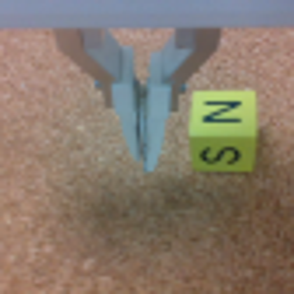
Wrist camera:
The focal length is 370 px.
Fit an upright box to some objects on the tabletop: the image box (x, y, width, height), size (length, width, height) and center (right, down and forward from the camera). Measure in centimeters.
1. yellow letter cube: [189, 91, 70, 81], [4.1, 3.9, 3.4], [4.6, -1.1, 21.1] cm

